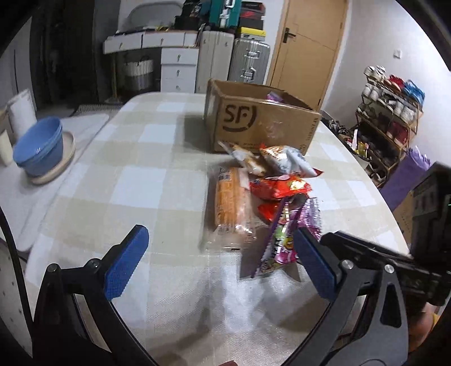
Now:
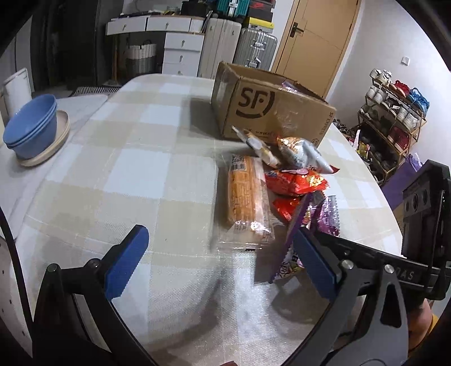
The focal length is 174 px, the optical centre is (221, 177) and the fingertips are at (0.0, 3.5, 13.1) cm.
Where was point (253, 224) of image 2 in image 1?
[236, 226]
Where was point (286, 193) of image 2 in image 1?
[269, 198]
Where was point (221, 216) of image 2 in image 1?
[210, 221]
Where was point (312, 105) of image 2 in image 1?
[295, 114]
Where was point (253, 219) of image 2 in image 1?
[235, 222]
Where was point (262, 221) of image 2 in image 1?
[243, 224]
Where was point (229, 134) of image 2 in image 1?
[218, 148]
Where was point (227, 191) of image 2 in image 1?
[214, 199]
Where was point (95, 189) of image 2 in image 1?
[102, 202]
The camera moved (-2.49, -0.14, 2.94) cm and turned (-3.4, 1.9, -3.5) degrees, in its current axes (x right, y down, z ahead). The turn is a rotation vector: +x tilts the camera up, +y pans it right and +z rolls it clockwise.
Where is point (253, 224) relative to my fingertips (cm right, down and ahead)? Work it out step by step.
Match in image 1: (236, 226)
Lens distortion: small
Without the rotation = (236, 226) rotated by (3.4, -1.9, 3.5) degrees = (227, 216)
Disparity in x = 227 − 253 = -26 px
Pixels from centre = 227 − 221 = 6 px
Depth = (focal length × move right − pixels from centre × move ahead) ÷ disparity = (174 × (-2.49) − 6 × 2.94) ÷ (-26) = (-433.26 − 17.64) ÷ (-26) = -450.9 ÷ (-26) = 17.3 cm
Right of the camera ≈ 3.4 cm
Down from the camera ≈ 4.8 cm
From the fingertips = (right, down, depth) − fingertips = (3.4, 4.8, 17.3) − (0.0, 3.5, 13.1) = (3.4, 1.3, 4.2) cm
Between the fingers? no
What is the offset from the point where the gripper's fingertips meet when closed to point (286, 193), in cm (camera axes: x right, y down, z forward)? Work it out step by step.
Match in image 1: (269, 198)
Lens distortion: too large to triangulate
Estimated depth ≈ 21.4 cm
Right of the camera ≈ 8.5 cm
Down from the camera ≈ 2.0 cm
From the fingertips = (right, down, depth) − fingertips = (8.5, 2.0, 21.4) − (0.0, 3.5, 13.1) = (8.5, -1.5, 8.3) cm
Between the fingers? no
